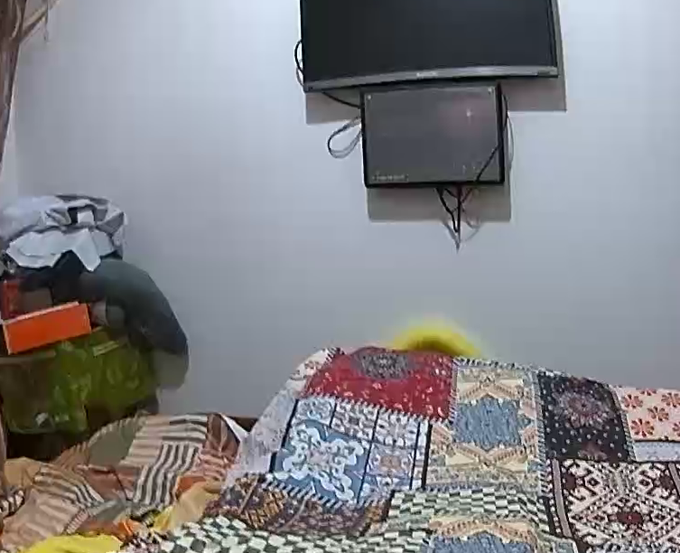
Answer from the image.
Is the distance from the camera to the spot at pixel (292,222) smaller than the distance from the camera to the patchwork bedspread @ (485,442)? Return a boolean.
false

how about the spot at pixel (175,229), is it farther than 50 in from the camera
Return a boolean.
true

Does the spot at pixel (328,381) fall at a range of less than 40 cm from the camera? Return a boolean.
false

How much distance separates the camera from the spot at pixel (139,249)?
Its depth is about 192.8 cm.

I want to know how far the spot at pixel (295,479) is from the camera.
70.2 cm from the camera.

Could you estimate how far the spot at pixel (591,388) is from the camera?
Depth: 87.8 cm.

